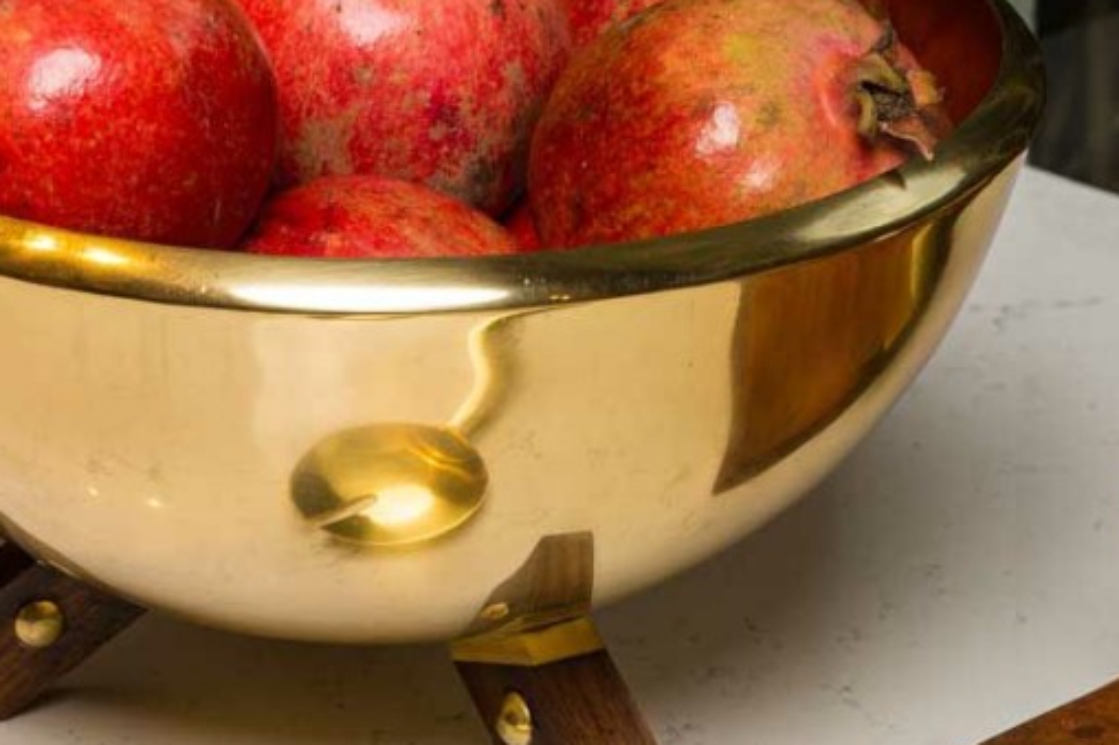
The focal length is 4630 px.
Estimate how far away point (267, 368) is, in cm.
91.1
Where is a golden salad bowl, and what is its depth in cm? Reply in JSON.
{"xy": [366, 354], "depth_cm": 90.8}
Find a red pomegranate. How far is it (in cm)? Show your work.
Position in the image: (726, 113)
Endpoints: (533, 165), (915, 64)
Span in the image = sqrt((915 - 533)**2 + (165 - 64)**2) = 395 px
Physical span ~ 8.5 cm
Depth = focal length * physical span / span in the image = 4630 * 8.5 / 395 = 99.6 cm
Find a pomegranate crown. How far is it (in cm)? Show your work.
Position in the image: (898, 99)
Endpoints: (871, 47), (928, 154)
Span in the image = sqrt((928 - 871)**2 + (154 - 47)**2) = 121 px
Physical span ~ 2.6 cm
Depth = focal length * physical span / span in the image = 4630 * 2.6 / 121 = 99.5 cm
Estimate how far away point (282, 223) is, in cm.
100.3
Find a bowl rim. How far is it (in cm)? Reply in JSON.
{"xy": [363, 275], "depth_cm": 90.3}
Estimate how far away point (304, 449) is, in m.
0.92
